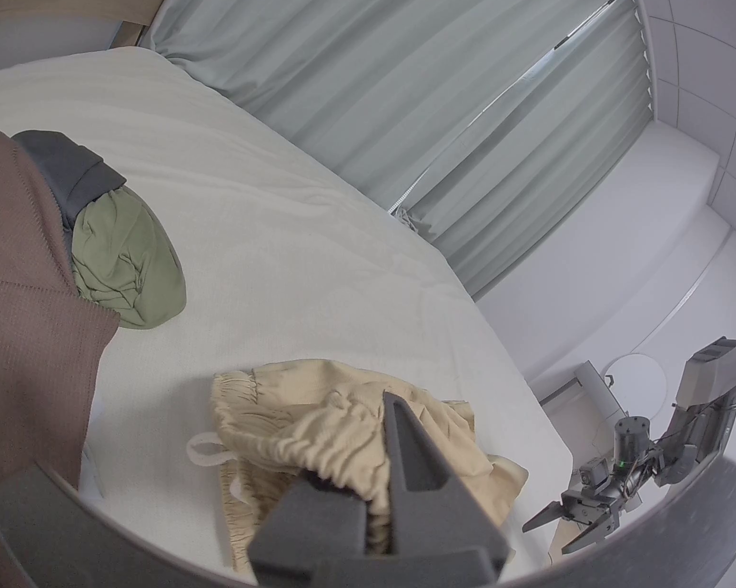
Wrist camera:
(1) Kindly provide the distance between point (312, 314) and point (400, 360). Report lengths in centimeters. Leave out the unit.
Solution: 17.6
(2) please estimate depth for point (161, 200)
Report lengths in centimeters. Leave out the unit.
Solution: 24.7
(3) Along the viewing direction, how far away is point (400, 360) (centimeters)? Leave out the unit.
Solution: 41.9
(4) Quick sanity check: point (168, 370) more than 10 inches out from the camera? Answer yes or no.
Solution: No.
